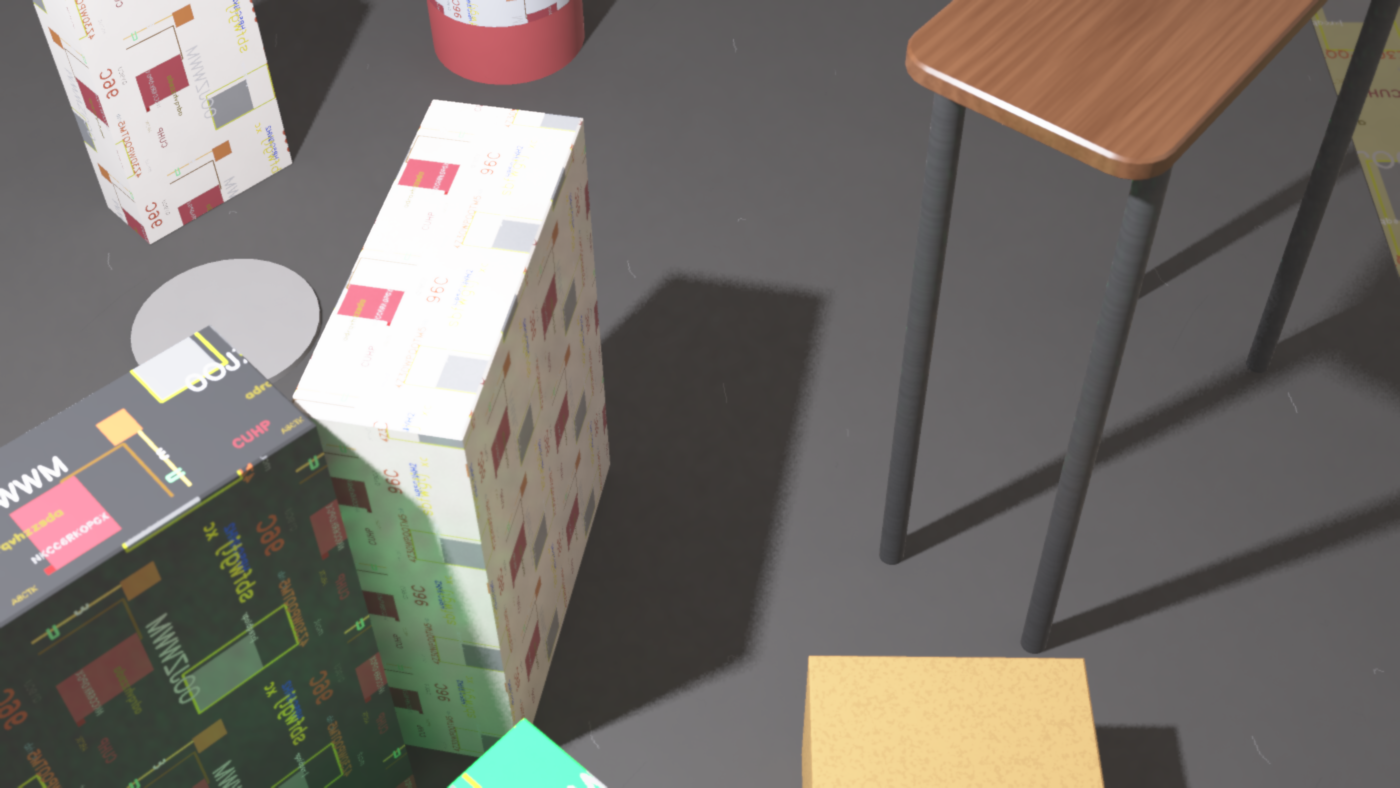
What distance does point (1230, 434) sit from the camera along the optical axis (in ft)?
2.586

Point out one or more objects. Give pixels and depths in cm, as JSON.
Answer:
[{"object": "coaster", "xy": [238, 309], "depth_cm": 84.2}]

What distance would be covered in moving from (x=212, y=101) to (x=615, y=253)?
0.217 m

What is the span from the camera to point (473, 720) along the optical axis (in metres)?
0.658

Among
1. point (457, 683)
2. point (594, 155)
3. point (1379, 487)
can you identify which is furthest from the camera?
point (594, 155)

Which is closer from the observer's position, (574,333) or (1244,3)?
(1244,3)

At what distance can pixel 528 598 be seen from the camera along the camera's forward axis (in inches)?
25.57

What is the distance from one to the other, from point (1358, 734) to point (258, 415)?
455 millimetres

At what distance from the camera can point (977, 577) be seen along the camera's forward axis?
737mm

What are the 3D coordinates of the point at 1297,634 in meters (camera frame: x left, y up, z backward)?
(-0.252, -0.101, -0.716)

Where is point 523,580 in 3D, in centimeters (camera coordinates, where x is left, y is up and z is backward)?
(6.6, -7.0, -63.7)

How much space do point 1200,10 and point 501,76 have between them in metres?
0.505

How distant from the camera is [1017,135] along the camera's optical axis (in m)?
0.929

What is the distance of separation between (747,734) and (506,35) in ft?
1.435

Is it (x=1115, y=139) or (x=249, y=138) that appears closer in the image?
(x=1115, y=139)

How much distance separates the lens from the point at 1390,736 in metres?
0.684

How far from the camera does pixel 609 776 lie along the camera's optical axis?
675 millimetres

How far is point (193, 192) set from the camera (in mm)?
880
